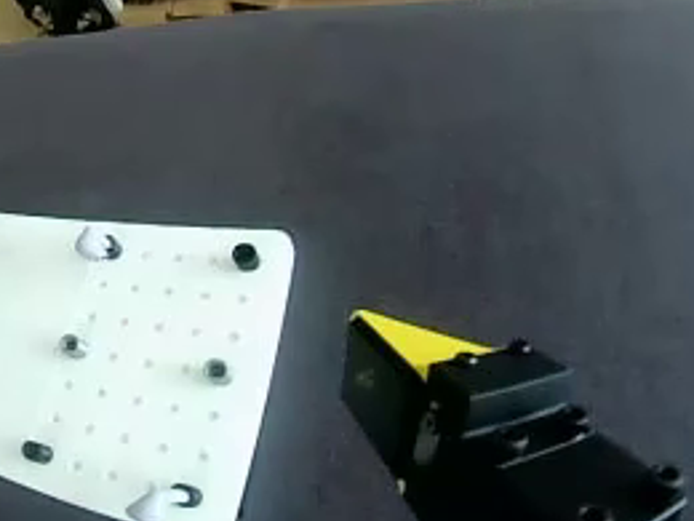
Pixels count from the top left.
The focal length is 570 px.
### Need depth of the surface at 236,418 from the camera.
Around 25.2 cm.

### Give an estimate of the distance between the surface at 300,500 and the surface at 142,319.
Around 12.4 cm.

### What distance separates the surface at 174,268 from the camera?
Around 29.0 cm.

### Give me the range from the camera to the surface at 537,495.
Around 6.6 cm.

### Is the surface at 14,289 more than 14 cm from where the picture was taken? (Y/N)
Y.

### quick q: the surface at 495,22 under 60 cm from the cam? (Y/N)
Y.

